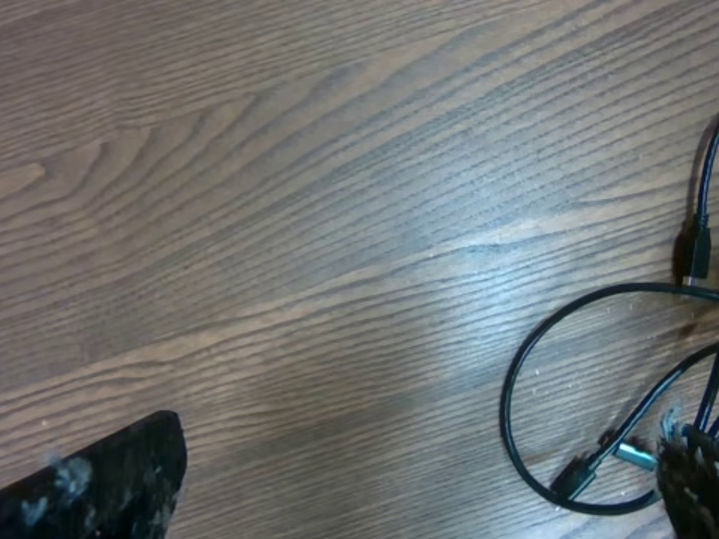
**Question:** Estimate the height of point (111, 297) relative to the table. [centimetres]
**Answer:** 0.0cm

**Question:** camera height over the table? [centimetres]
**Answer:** 27.4cm

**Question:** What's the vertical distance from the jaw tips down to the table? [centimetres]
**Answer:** 17.6cm

